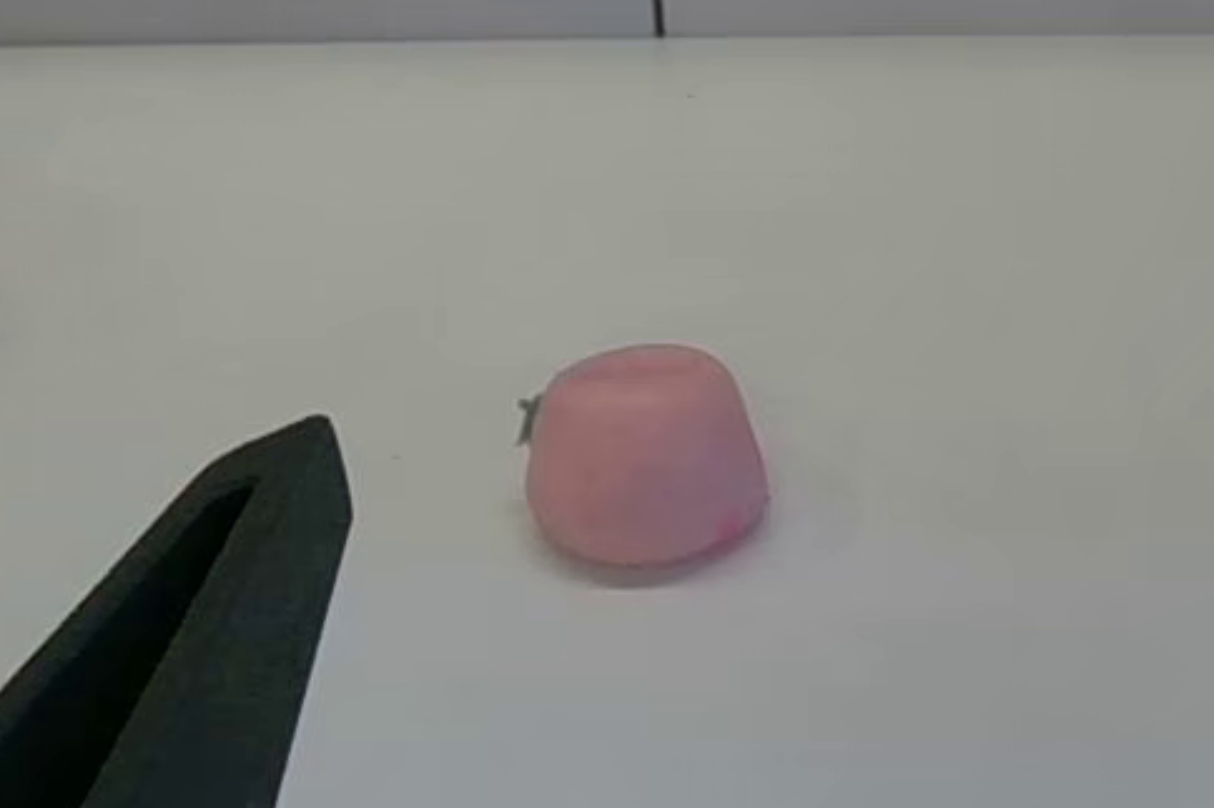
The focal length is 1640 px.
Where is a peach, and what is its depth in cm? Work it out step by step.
Location: (645, 457)
Edges: (524, 501), (752, 425)
Span in pixels = sqrt((752 - 524)^2 + (501 - 425)^2) = 240 px
Real span: about 6.5 cm
Distance = focal length * real span / span in pixels = 1640 * 6.5 / 240 = 44.4 cm
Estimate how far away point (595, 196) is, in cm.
59.9
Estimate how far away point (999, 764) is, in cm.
39.0
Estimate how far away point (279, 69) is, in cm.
69.5
